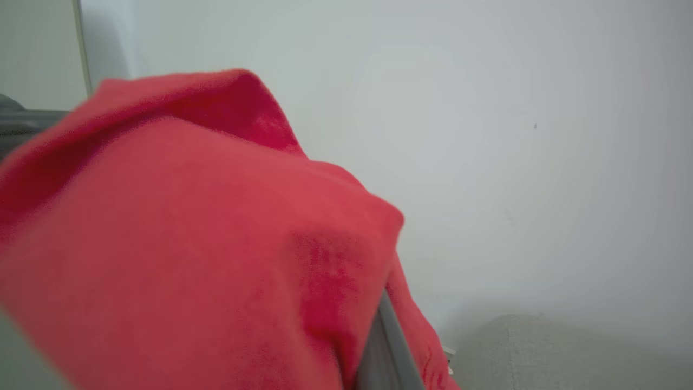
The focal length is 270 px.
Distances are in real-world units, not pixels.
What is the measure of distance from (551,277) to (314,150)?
1.798ft

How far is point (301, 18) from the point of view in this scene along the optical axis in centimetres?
52.0

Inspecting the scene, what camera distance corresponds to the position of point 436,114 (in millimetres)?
477

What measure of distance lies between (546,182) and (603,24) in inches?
9.23

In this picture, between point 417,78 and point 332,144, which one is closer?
point 417,78

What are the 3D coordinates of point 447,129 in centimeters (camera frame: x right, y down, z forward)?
(18.8, -15.7, 47.7)

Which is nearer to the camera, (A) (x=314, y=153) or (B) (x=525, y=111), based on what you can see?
(B) (x=525, y=111)

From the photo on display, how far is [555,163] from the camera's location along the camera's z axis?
0.422 meters

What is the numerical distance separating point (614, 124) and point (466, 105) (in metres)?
0.217

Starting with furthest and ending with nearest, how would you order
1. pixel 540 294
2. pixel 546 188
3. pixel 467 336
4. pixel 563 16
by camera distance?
pixel 467 336
pixel 540 294
pixel 546 188
pixel 563 16

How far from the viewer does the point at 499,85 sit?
420mm

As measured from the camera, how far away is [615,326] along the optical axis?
1.496 feet

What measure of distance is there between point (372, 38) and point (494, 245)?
45.5 cm

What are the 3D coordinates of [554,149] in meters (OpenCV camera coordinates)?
(0.343, -0.108, 0.416)

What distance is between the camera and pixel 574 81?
1.232 feet

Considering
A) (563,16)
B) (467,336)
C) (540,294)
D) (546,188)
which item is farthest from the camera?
(467,336)

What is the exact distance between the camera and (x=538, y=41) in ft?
1.240

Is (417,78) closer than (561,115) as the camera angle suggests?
No

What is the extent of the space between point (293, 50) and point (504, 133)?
0.448 m

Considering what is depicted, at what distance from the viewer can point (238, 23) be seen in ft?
1.916

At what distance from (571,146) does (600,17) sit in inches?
7.11

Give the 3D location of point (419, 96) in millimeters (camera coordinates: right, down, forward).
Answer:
(137, -217, 479)

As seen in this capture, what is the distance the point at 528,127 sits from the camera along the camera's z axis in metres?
0.422
